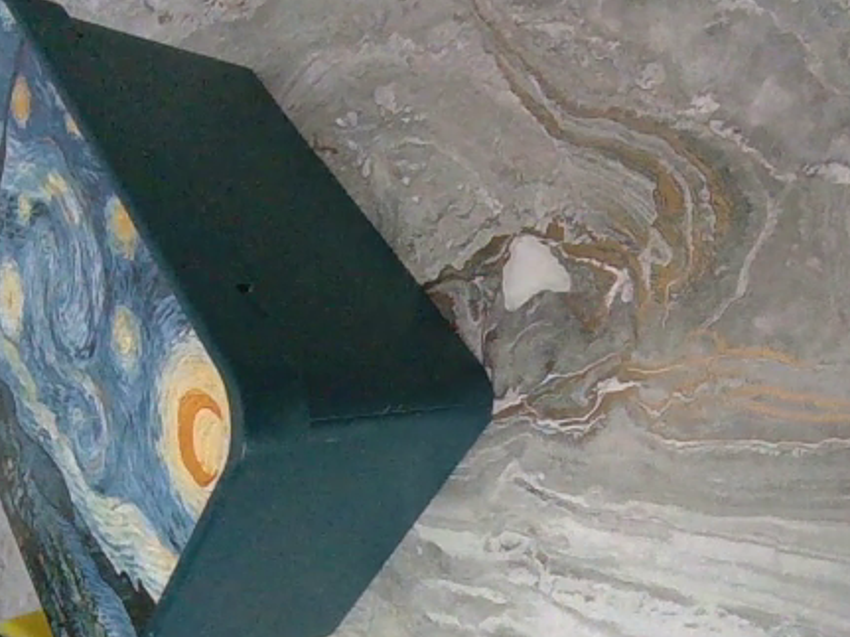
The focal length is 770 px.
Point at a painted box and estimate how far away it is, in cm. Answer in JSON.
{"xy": [219, 397], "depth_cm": 14.8}
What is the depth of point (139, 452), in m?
0.172
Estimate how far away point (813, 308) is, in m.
0.151
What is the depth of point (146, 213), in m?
0.168
